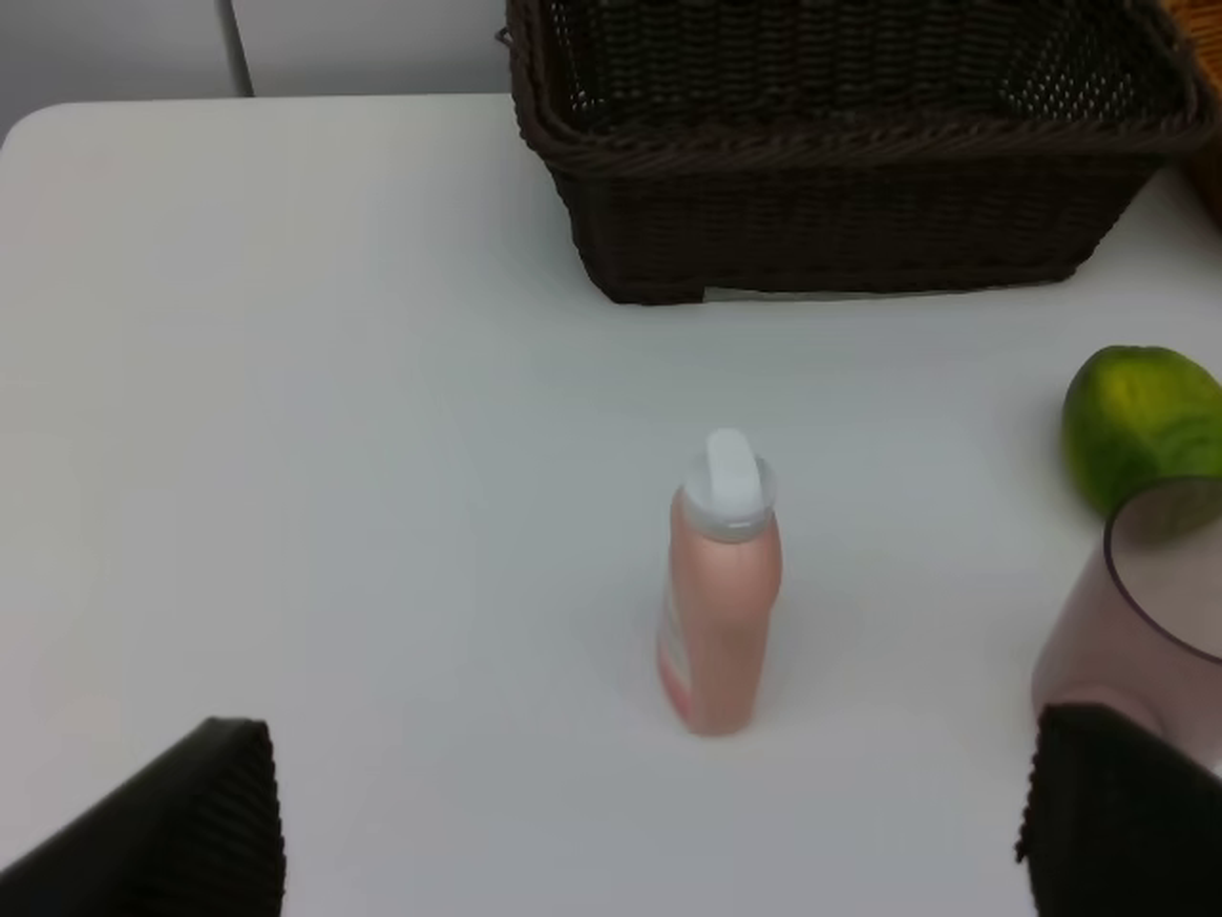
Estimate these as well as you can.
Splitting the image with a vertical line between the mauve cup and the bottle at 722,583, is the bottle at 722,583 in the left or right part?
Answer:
Left
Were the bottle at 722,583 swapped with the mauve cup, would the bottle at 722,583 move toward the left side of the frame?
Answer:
No
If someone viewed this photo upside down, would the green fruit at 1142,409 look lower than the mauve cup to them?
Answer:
Yes
